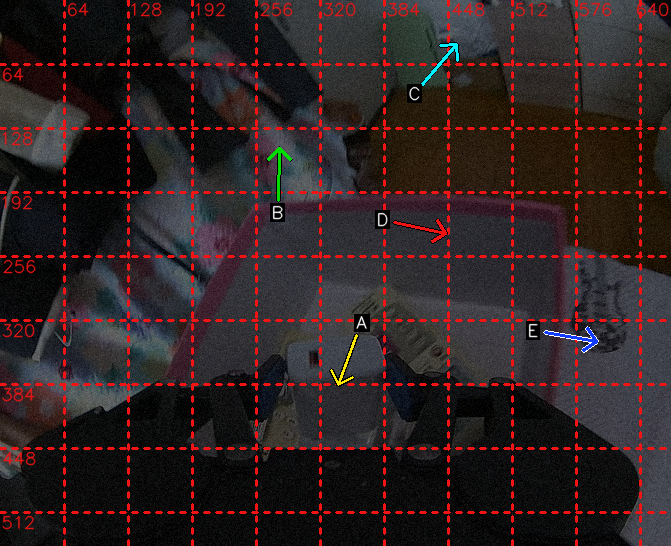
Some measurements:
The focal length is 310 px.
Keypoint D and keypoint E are 136 millimeters apart.
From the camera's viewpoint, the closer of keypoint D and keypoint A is keypoint A.
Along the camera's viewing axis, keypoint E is 155 millimeters out.
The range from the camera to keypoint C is 1304 millimeters.
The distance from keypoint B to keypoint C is 1390 millimeters.
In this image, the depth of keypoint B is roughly 948 millimeters.
